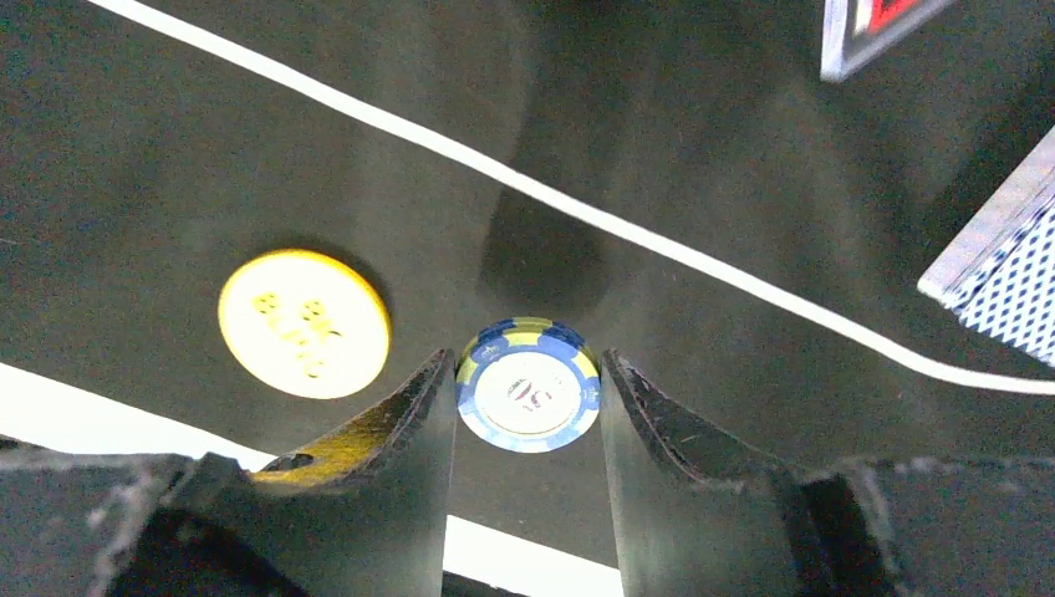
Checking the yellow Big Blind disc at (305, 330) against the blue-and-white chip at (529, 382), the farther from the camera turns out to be the yellow Big Blind disc.
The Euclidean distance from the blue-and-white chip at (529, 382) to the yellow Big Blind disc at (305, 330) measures 2.9 inches.
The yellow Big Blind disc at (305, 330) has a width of 2.1 inches.
